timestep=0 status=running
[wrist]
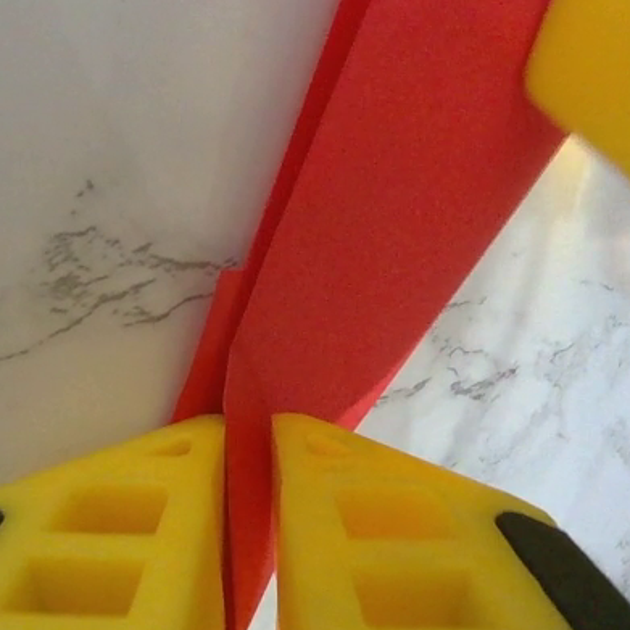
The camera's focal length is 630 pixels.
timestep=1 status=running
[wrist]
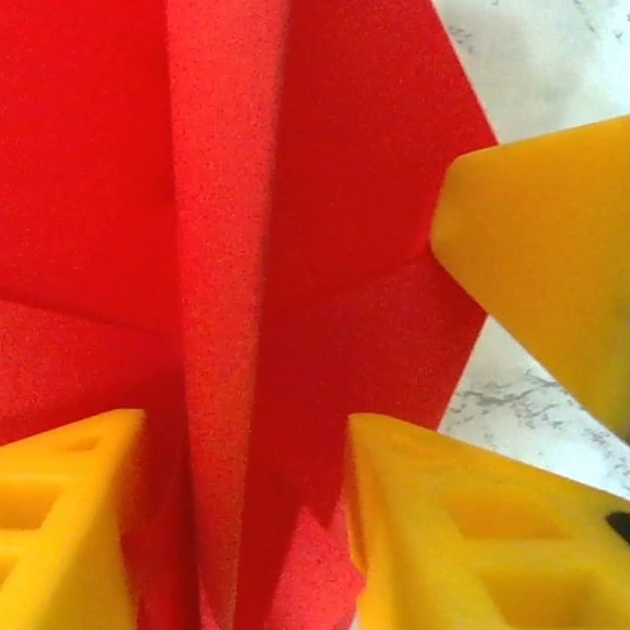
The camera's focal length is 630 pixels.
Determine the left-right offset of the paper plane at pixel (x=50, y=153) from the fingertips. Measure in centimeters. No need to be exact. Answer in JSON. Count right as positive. {"right_cm": -3}
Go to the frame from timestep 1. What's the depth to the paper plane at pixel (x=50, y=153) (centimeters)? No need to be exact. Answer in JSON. {"value_cm": 9}
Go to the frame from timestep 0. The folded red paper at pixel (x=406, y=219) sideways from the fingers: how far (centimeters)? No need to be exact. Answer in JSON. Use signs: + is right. {"right_cm": 2}
